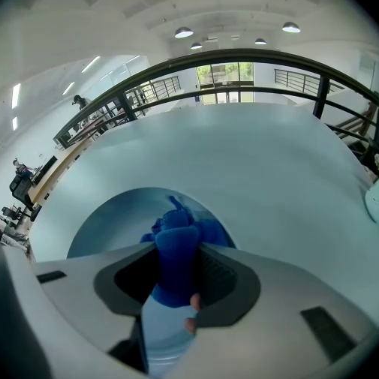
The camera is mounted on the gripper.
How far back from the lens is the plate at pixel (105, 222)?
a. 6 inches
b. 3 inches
a
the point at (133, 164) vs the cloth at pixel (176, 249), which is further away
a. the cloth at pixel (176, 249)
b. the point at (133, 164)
b
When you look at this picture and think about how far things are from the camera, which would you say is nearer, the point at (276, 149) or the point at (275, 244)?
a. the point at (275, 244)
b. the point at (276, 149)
a
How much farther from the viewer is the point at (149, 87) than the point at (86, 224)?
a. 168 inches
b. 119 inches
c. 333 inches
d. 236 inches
b
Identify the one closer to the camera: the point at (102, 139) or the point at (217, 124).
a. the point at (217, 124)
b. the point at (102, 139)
a
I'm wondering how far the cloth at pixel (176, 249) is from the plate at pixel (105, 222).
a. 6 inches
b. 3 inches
a
